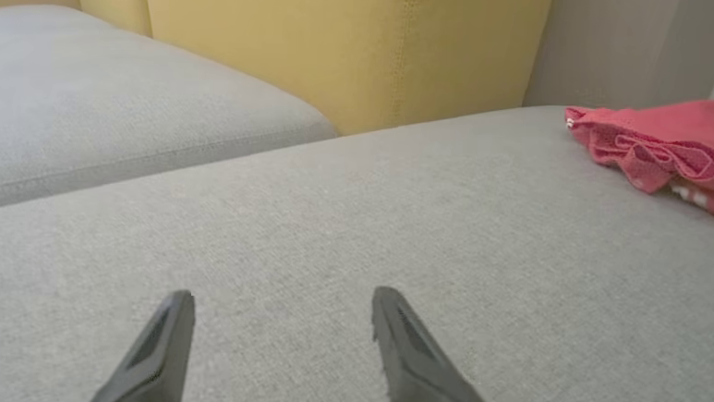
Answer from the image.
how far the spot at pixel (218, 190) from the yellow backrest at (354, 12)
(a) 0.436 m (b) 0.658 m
a
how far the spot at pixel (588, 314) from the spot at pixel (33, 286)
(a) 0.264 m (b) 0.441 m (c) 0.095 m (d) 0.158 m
a
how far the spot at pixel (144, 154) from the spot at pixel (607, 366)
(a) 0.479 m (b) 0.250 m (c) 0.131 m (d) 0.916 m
a
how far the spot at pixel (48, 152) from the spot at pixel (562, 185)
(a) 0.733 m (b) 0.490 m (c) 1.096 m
b
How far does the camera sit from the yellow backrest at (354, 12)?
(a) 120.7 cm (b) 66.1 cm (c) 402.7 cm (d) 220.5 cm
b
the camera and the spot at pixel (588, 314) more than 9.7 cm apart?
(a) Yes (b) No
a
